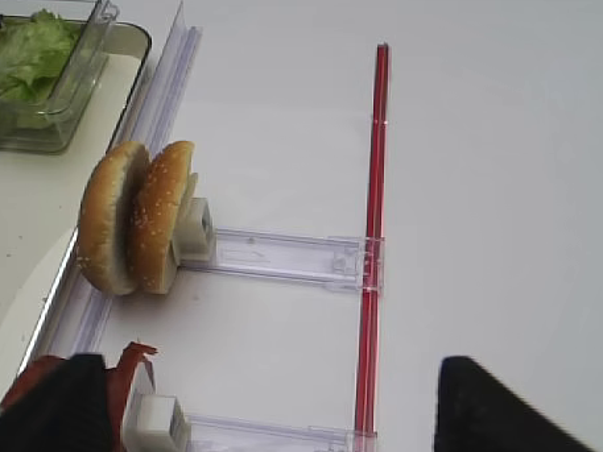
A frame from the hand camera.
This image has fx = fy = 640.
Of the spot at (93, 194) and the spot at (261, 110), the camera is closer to the spot at (93, 194).
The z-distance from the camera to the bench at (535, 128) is 19.3 inches.
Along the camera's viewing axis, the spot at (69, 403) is 3.7 inches out.
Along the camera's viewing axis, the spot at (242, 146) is 18.7 inches out.
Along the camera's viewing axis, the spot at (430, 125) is 19.3 inches out.
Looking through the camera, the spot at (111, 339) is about 14.8 inches away.
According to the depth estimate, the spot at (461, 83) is 20.5 inches from the camera.
